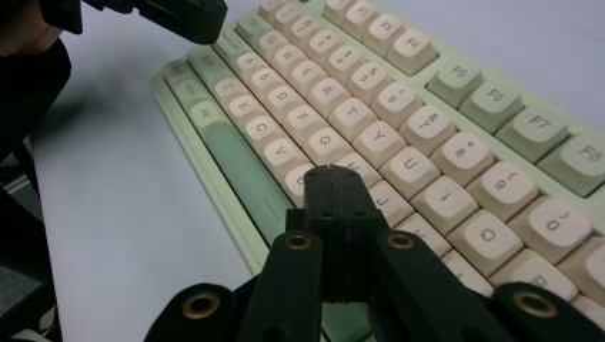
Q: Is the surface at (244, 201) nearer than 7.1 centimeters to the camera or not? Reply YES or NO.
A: NO.
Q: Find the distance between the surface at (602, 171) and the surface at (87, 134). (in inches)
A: 11.0 inches.
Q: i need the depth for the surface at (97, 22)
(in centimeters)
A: 29.9 centimeters.
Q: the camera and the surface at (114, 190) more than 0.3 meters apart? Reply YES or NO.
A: NO.
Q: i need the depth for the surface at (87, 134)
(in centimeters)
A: 21.8 centimeters.
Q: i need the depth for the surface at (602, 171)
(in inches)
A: 4.1 inches.
